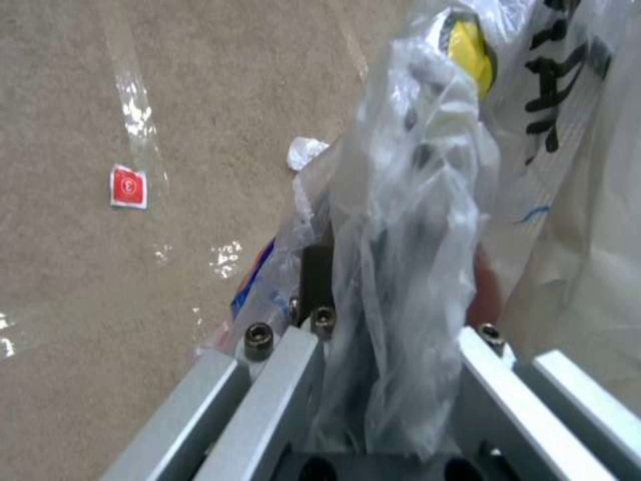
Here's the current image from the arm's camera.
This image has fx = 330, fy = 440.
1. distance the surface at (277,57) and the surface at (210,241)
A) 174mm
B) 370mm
B
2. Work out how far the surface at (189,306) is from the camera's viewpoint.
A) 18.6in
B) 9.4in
A
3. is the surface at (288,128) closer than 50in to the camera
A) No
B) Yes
B
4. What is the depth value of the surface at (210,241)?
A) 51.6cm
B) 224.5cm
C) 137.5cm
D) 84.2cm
A
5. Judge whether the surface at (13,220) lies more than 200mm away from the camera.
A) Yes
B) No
A
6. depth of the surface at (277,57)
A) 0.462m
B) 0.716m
B
